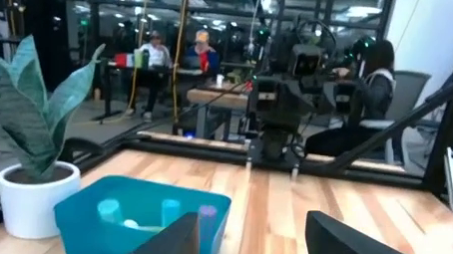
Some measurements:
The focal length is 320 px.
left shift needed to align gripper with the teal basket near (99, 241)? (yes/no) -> Yes
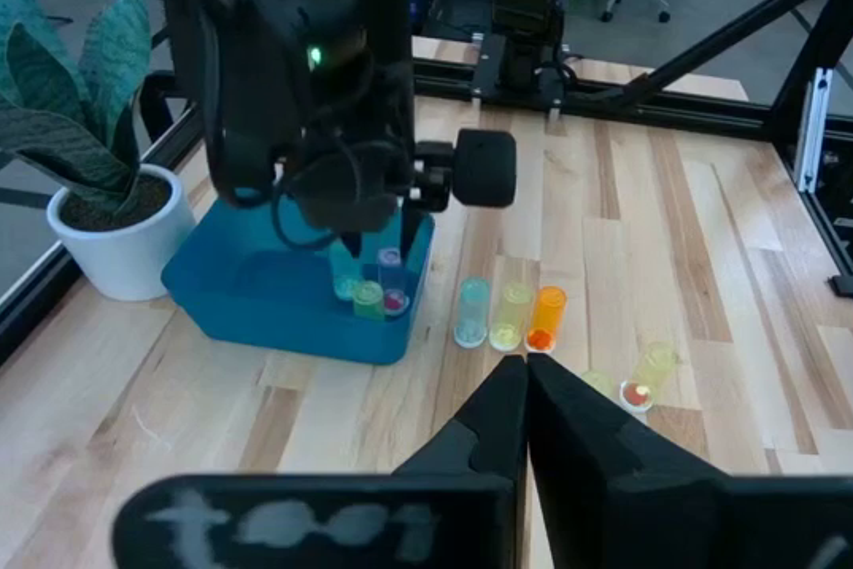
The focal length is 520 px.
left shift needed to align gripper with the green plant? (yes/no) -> Yes
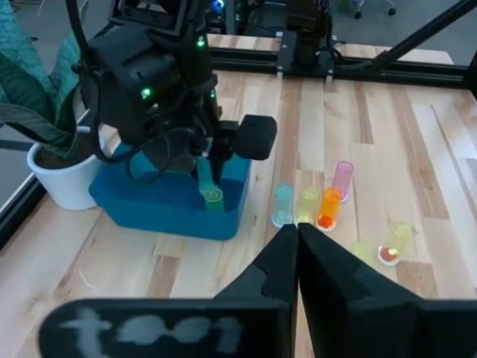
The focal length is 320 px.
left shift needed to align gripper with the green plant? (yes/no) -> Yes
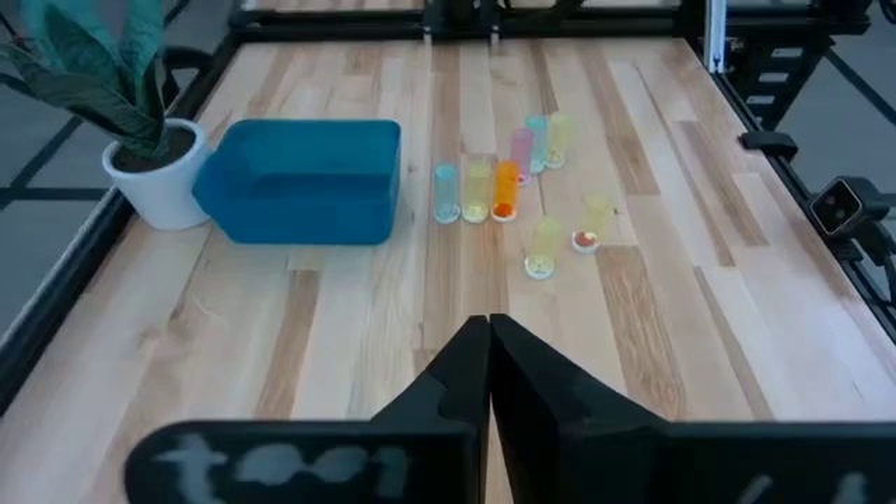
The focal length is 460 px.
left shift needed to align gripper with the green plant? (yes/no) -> Yes
